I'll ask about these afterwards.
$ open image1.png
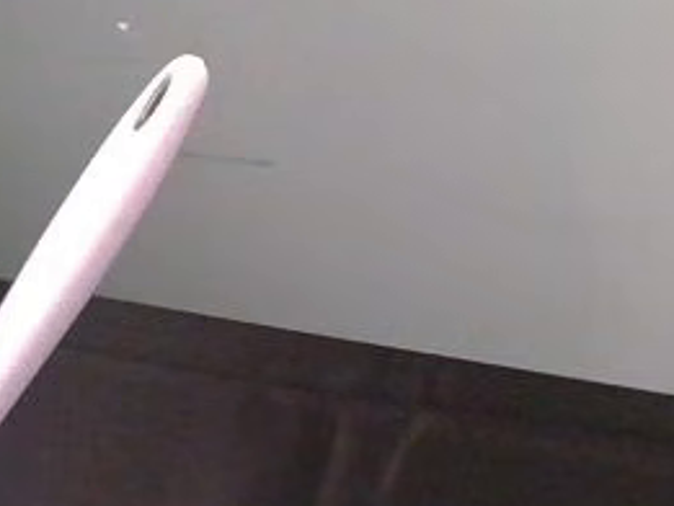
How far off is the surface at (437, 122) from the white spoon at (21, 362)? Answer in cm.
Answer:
About 59.2 cm
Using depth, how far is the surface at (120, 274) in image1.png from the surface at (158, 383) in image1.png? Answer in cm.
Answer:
About 45.5 cm
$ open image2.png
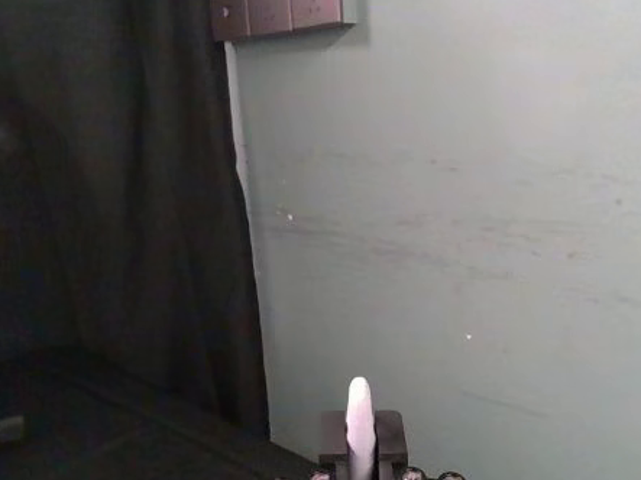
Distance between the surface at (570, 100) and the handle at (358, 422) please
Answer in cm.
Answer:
About 61.2 cm
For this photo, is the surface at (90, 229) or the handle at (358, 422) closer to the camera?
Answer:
The handle at (358, 422)
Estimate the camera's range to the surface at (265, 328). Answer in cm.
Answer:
About 108.6 cm
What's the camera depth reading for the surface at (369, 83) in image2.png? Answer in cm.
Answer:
About 81.3 cm
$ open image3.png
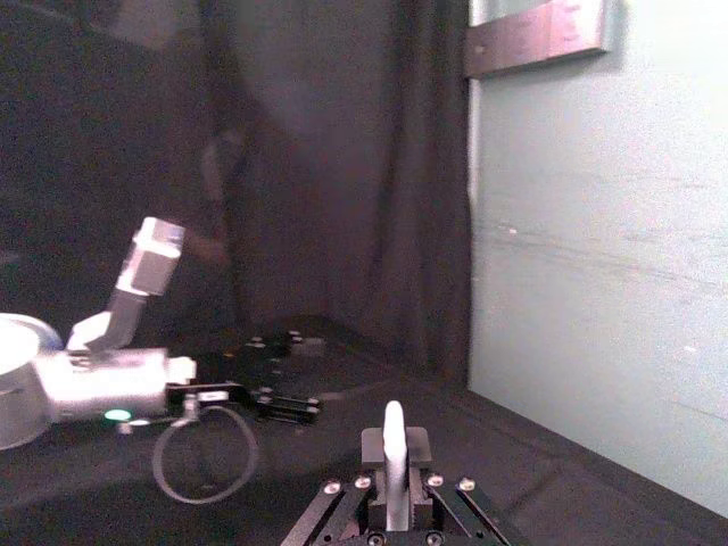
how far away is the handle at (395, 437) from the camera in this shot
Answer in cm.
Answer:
About 14.5 cm
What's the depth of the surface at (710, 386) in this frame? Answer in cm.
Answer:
About 65.2 cm
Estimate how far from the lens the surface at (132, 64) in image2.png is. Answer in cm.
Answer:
About 89.6 cm
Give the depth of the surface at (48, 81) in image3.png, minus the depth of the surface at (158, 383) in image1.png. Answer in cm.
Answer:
27.1 cm
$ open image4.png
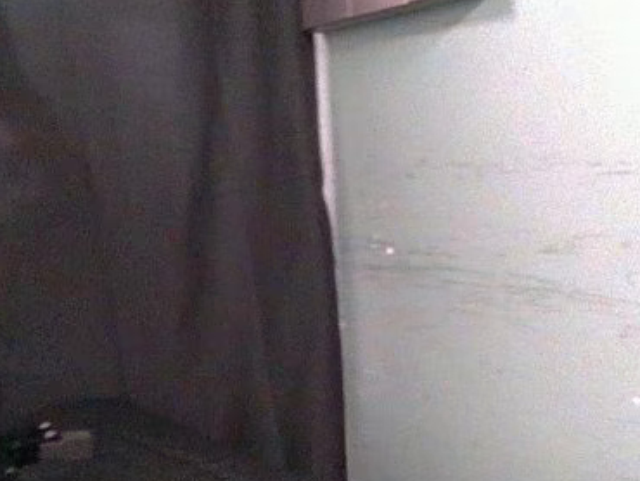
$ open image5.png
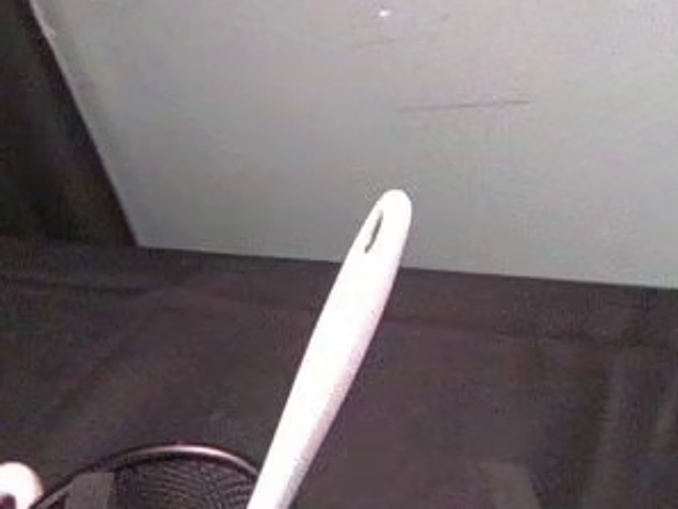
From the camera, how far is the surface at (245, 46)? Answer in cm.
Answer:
About 85.0 cm
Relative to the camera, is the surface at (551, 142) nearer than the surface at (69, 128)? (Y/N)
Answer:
Y
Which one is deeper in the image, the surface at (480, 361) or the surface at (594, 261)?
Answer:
The surface at (594, 261)
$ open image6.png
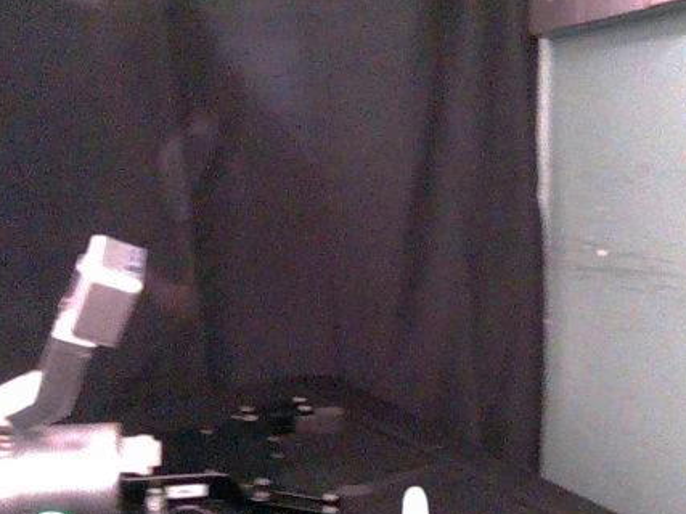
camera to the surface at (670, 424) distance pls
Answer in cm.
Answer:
About 79.6 cm
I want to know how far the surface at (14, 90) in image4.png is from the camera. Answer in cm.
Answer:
About 79.6 cm
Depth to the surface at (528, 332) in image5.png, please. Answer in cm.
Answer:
About 41.9 cm
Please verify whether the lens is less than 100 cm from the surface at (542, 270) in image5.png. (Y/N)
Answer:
Y
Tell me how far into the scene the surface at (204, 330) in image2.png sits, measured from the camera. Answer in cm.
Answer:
About 105.2 cm
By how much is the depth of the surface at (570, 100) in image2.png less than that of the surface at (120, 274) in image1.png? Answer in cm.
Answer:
17.7 cm
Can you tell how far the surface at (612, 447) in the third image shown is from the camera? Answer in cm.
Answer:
About 78.4 cm
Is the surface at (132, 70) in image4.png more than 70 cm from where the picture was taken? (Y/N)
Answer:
Y
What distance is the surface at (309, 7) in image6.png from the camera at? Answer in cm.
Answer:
About 83.3 cm
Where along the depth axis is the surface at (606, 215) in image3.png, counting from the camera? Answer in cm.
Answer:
About 73.7 cm
